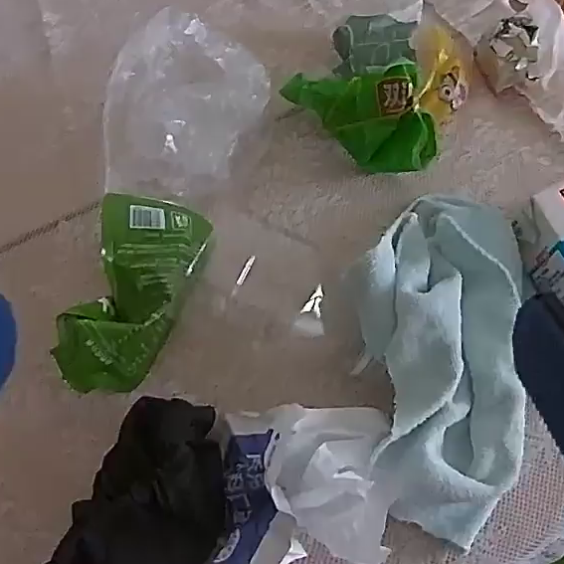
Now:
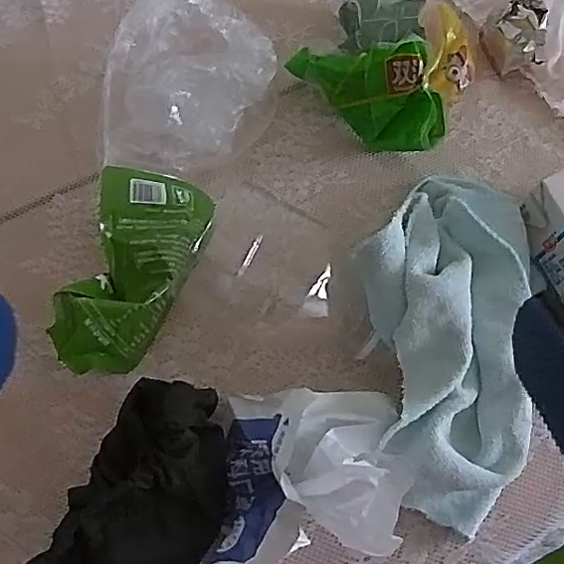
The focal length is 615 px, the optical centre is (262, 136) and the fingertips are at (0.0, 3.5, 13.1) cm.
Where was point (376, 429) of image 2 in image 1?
[367, 443]
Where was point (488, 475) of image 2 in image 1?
[481, 487]
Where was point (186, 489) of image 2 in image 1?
[183, 503]
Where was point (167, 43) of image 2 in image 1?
[164, 72]
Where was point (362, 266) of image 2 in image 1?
[352, 285]
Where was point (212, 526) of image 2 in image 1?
[209, 538]
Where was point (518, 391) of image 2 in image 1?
[512, 402]
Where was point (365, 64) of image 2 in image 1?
[356, 88]
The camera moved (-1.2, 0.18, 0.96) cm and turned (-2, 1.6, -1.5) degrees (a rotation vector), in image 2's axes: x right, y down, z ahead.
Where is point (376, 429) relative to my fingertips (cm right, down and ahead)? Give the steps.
Same point in image 1: (367, 443)
Lens distortion: noticeable, but triangulation still works here
Without the rotation = (367, 443) rotated by (2, -1.6, 1.5) degrees = (340, 418)
Disparity in x = 340 − 376 = -36 px
Pixels from centre = 340 − 262 = 78 px
Depth = (focal length × move right − pixels from centre × move ahead) ÷ disparity = (615 × (-1.2) − 78 × 0.96) ÷ (-36) = (-738 − 74.88) ÷ (-36) = -812.88 ÷ (-36) = 22.6 cm
Right of the camera ≈ 4.6 cm
Down from the camera ≈ 11.9 cm
From the fingertips = (right, down, depth) − fingertips = (4.6, 11.9, 22.6) − (0.0, 3.5, 13.1) = (4.6, 8.4, 9.5) cm
Is that point where the fingertips would close? no
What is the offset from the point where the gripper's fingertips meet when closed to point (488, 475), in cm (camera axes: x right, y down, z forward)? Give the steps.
Same point in image 1: (481, 487)
Lens distortion: noticeable, but triangulation still works here
Without the rotation = (481, 487) rotated by (2, -1.6, 1.5) degrees = (449, 461)
Disparity in x = 449 − 488 = -39 px
Pixels from centre = 449 − 262 = 187 px
Depth = (focal length × move right − pixels from centre × move ahead) ÷ disparity = (615 × (-1.2) − 187 × 0.96) ÷ (-39) = (-738 − 179.52) ÷ (-39) = -917.52 ÷ (-39) = 23.5 cm
Right of the camera ≈ 10.3 cm
Down from the camera ≈ 15.5 cm
From the fingertips = (right, down, depth) − fingertips = (10.3, 15.5, 23.5) − (0.0, 3.5, 13.1) = (10.3, 12.0, 10.4) cm
Is that point where the fingertips would close? no
